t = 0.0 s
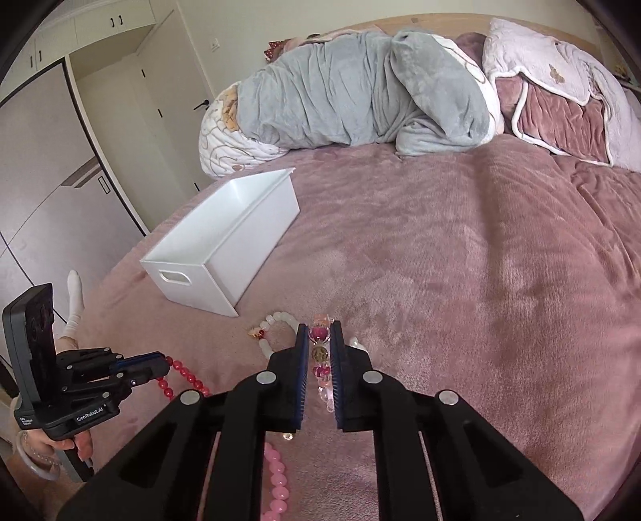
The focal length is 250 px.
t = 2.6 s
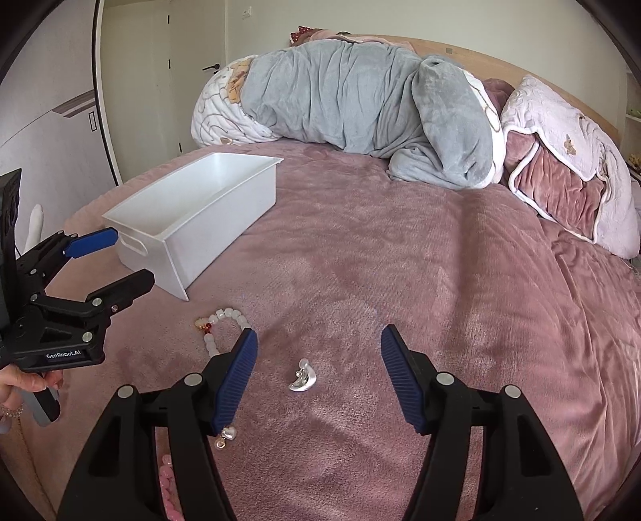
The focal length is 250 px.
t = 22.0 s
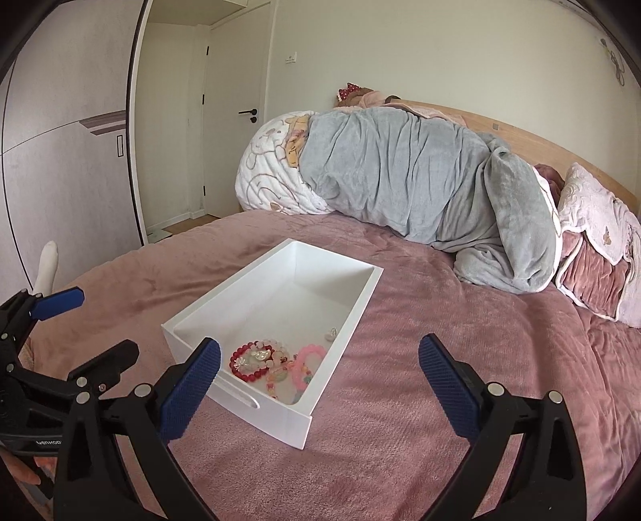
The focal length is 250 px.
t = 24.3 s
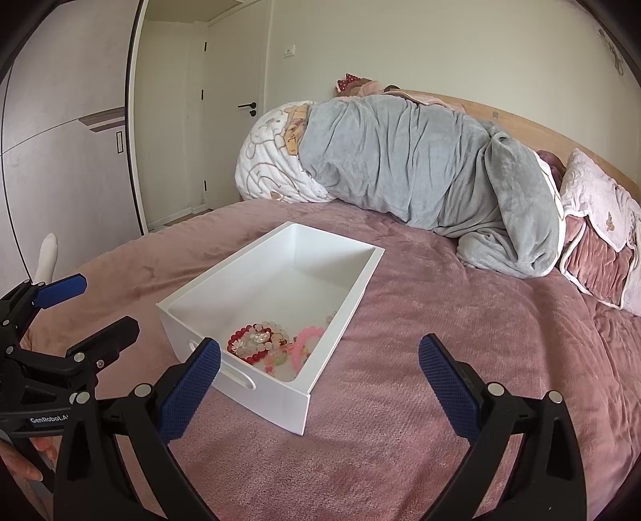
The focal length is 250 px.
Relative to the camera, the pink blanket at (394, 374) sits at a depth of 27.1 cm.
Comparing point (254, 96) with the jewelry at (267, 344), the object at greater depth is point (254, 96).
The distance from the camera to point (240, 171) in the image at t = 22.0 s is 79.7 cm.
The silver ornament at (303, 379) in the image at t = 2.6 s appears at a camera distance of 19.0 cm.
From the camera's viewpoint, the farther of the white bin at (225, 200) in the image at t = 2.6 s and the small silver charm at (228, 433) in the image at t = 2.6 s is the white bin.
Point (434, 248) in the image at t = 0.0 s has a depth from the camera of 26.5 cm.
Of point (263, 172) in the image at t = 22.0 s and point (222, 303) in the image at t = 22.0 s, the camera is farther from point (263, 172) in the image at t = 22.0 s.
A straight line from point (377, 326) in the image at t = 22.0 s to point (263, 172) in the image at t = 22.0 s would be 60.8 cm long.
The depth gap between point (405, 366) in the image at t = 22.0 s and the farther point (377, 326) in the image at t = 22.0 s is 8.4 cm.
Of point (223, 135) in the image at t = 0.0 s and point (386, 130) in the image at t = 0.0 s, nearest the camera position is point (386, 130) in the image at t = 0.0 s.
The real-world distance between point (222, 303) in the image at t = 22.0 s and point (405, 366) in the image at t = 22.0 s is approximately 27.0 cm.
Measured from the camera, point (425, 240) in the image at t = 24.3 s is 64.4 cm away.
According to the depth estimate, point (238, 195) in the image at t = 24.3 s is 202.1 cm from the camera.
